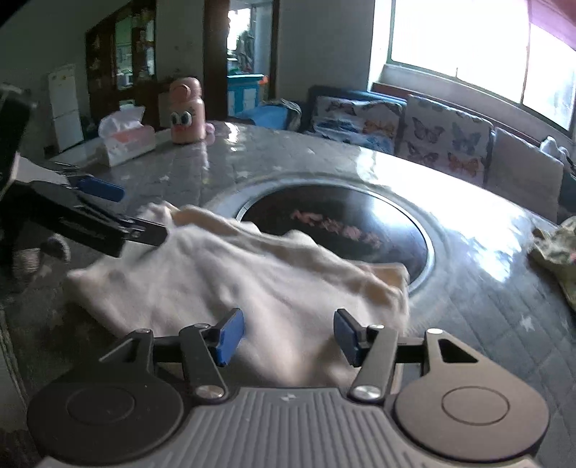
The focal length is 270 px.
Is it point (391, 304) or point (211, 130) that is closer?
point (391, 304)

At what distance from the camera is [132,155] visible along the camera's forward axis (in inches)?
18.98

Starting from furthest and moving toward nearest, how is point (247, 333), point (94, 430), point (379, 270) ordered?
point (379, 270), point (247, 333), point (94, 430)

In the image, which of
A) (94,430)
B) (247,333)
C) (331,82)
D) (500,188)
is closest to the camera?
(94,430)

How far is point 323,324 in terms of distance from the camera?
17.8 centimetres

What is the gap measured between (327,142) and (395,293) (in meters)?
0.477

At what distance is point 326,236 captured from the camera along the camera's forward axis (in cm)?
29.9

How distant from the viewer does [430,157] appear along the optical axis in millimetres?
1460

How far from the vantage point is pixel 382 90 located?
1.789 metres

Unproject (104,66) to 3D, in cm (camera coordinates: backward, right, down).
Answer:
(-280.8, -299.6, -298.2)

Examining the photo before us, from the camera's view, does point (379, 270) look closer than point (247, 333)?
No

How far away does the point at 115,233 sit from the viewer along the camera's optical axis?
14.6cm

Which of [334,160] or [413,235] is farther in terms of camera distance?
[334,160]

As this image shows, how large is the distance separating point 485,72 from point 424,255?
8.914 feet

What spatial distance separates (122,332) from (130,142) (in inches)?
18.62

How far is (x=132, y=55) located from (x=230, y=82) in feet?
5.173

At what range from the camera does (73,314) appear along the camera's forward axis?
0.182m

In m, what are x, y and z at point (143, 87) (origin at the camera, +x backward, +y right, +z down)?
(-2.413, -1.729, -1.924)

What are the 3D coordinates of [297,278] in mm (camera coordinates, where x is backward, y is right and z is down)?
(-217, 8, 24)

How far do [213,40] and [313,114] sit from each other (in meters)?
1.498

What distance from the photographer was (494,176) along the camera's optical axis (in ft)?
4.305

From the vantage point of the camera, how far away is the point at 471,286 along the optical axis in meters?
0.238

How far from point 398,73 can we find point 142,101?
2853mm
